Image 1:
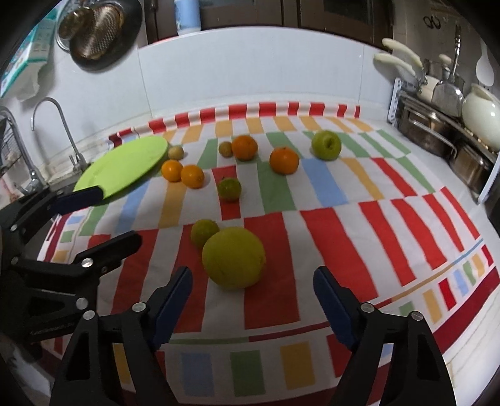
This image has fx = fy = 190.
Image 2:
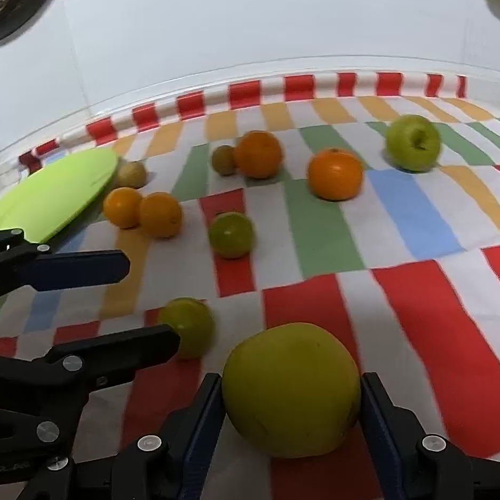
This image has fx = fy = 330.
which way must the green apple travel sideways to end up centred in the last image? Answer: left
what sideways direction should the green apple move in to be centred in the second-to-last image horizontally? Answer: left
